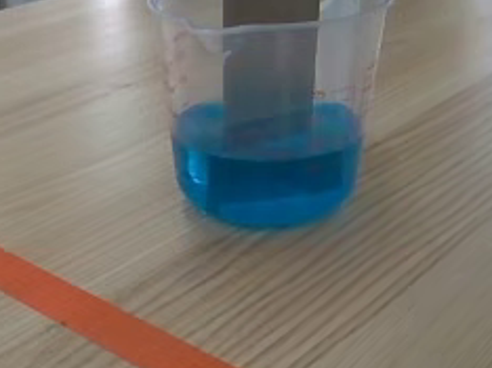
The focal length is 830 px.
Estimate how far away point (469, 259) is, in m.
0.308
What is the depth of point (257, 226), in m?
0.333
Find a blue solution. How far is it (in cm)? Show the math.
Pixel: (268, 181)
Edge pixels: (175, 166), (358, 166)
Size in pixels = 358 - 175 = 183 px
True size ≈ 7.4 cm
Distance from the camera = focal length × true size / size in pixels = 830 × 7.4 / 183 = 33.6 cm
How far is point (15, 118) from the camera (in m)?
0.468
